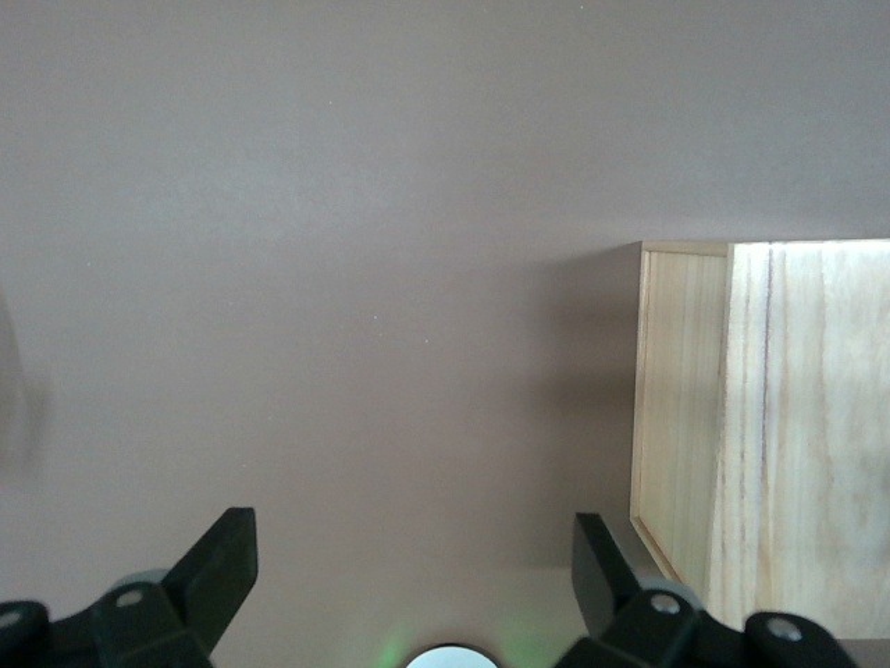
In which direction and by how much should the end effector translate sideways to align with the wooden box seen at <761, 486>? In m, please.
0.269 right
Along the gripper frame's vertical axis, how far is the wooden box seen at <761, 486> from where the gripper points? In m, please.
0.083 down
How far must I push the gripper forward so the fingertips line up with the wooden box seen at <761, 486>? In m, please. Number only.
0.274
